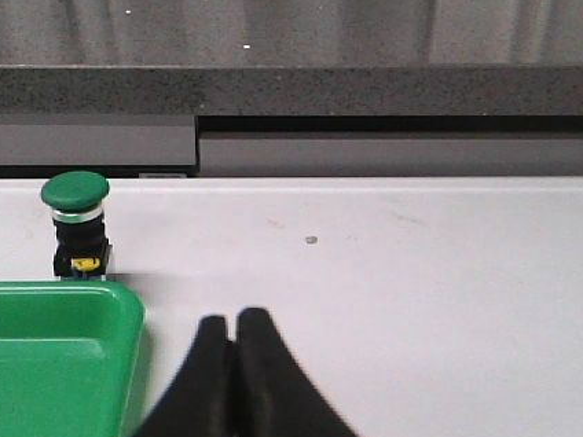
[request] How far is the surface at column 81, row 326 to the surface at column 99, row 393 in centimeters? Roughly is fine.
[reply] around 5 centimetres
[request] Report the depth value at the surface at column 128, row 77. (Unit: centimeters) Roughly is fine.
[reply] around 50 centimetres
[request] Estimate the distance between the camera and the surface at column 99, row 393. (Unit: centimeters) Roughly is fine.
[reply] around 35 centimetres
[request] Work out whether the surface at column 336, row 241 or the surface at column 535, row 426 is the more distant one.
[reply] the surface at column 336, row 241
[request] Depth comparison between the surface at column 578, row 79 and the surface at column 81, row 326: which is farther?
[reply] the surface at column 578, row 79
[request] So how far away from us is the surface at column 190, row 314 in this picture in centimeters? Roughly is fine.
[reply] around 41 centimetres
